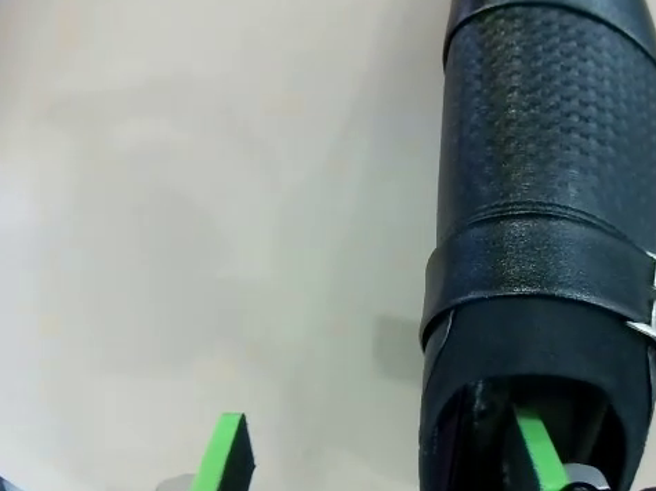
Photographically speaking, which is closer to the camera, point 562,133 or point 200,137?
point 562,133

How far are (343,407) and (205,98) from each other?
16.5cm

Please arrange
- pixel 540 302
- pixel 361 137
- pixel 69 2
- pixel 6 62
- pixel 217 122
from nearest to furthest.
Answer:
1. pixel 540 302
2. pixel 361 137
3. pixel 217 122
4. pixel 69 2
5. pixel 6 62

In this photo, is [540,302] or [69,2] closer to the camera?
[540,302]

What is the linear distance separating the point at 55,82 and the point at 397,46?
21.1 centimetres

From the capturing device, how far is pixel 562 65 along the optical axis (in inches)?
5.21

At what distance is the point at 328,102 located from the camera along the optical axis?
0.703 ft

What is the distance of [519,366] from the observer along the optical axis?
105 mm

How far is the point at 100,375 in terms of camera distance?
0.971 feet

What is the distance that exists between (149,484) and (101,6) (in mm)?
304

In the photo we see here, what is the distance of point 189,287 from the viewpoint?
257 mm

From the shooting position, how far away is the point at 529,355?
0.344ft

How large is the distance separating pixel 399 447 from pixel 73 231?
225 millimetres

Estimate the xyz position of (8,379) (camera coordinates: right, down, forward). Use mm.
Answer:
(-263, 103, 343)

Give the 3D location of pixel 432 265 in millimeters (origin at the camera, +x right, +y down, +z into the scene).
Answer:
(29, 5, 138)

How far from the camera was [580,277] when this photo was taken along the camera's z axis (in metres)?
0.109

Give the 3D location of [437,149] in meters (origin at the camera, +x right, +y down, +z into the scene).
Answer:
(0.044, -0.040, 0.202)

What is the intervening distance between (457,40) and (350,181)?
0.262 ft

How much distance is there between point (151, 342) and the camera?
27.3 cm

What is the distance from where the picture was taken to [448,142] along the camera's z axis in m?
0.152

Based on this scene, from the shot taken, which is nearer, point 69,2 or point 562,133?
point 562,133

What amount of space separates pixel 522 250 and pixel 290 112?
13.7cm

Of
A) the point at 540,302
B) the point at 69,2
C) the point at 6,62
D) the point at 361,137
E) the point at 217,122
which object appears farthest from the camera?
the point at 6,62
